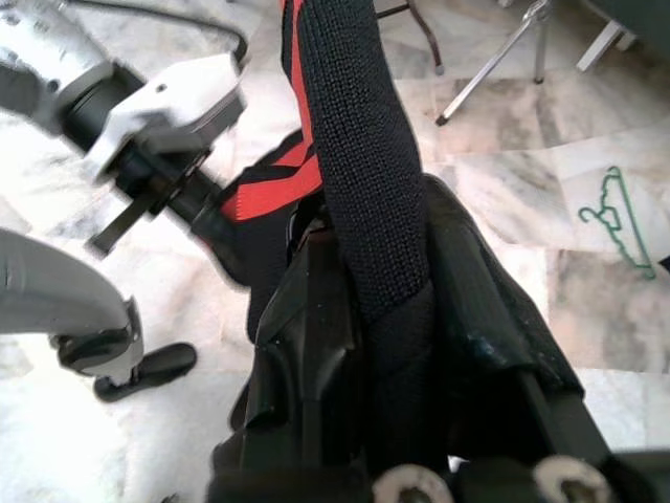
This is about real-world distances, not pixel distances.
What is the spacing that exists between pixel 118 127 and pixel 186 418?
0.748 meters

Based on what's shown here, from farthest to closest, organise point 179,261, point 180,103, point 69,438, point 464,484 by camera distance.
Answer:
point 179,261 > point 69,438 > point 180,103 > point 464,484

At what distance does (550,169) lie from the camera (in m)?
1.190

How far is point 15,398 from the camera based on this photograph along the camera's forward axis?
821 mm

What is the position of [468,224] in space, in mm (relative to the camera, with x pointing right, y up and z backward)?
(22, 3, -71)

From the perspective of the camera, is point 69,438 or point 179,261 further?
point 179,261

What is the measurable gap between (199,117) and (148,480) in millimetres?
801

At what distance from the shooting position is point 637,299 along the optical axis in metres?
1.025

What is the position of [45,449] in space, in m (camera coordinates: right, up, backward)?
(-0.543, -0.382, -0.788)

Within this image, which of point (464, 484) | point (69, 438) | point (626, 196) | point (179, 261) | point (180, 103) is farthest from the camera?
point (626, 196)

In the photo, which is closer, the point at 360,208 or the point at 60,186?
the point at 360,208

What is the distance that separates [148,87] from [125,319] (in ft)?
1.229

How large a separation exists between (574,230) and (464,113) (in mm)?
456

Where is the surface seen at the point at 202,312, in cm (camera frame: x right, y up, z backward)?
(-29.1, -14.7, -92.5)

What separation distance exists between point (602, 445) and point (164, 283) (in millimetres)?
981

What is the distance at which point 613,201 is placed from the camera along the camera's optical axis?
115.8cm

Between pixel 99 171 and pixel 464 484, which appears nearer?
pixel 464 484

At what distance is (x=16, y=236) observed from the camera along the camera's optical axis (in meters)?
0.369

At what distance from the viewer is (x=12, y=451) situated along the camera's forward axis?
78.2cm

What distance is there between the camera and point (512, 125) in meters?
1.256

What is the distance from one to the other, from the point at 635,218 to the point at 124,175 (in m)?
1.299

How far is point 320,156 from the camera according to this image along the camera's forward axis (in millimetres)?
66

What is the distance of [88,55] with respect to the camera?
0.792 feet
